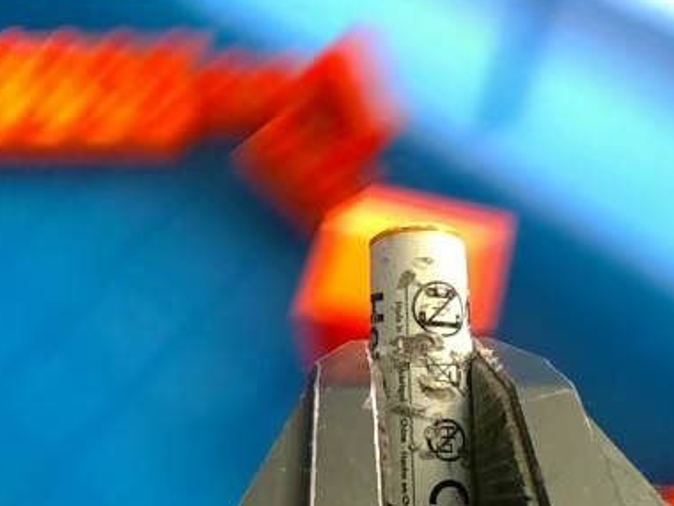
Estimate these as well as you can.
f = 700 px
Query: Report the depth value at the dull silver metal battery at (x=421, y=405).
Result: approximately 9.0 centimeters
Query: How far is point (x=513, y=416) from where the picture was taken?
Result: approximately 7.5 centimeters
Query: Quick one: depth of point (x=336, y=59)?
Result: approximately 17.8 centimeters
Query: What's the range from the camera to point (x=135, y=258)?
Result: approximately 16.9 centimeters
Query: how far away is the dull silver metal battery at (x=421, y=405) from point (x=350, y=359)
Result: approximately 1.1 centimeters
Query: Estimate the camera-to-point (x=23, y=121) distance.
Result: approximately 17.8 centimeters
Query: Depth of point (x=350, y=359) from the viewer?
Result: approximately 9.0 centimeters
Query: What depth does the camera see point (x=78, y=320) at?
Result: approximately 16.2 centimeters
